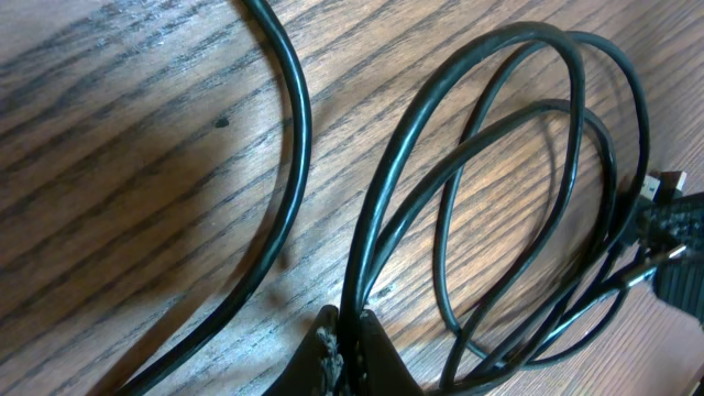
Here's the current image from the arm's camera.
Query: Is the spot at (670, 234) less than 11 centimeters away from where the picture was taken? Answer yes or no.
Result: no
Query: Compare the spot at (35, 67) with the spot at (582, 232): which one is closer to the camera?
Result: the spot at (35, 67)
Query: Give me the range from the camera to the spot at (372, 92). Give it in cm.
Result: 11.1 centimeters
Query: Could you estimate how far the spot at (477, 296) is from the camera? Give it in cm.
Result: 15.8 centimeters
